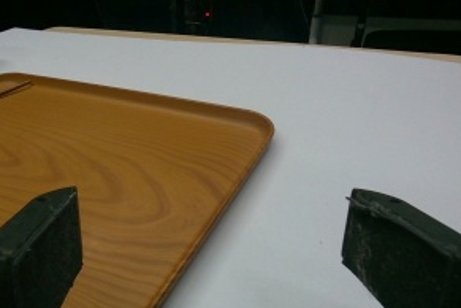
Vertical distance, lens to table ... 15.5 cm.
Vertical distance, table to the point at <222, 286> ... 0.0 cm.
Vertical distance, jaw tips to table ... 8.0 cm.
